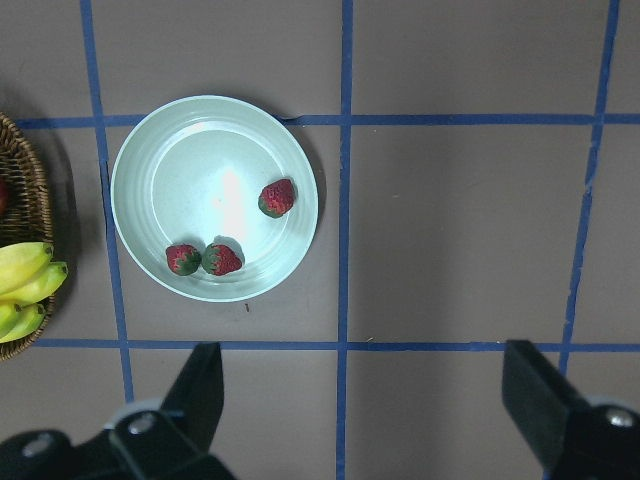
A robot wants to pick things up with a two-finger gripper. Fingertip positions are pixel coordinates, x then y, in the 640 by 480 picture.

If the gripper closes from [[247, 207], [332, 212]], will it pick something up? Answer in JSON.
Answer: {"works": true}

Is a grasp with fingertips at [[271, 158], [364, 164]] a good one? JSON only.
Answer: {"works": false, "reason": "slips"}

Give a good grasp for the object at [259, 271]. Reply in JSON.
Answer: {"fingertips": [[244, 200], [323, 157]]}

